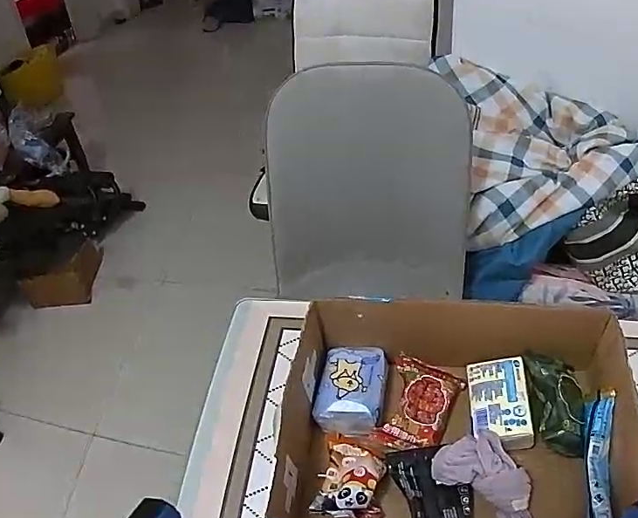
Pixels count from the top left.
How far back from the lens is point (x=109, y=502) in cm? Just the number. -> 126
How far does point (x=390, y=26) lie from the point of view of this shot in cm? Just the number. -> 134
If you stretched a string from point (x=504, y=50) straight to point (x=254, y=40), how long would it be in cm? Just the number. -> 248
